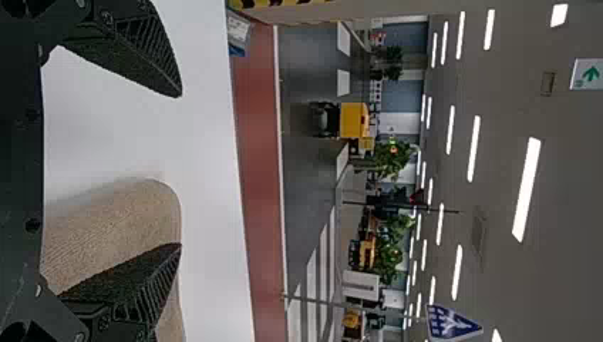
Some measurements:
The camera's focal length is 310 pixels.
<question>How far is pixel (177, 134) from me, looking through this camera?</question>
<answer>~0.37 m.</answer>
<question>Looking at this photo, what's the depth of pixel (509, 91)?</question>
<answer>~4.38 m.</answer>
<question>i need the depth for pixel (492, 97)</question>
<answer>~5.10 m.</answer>
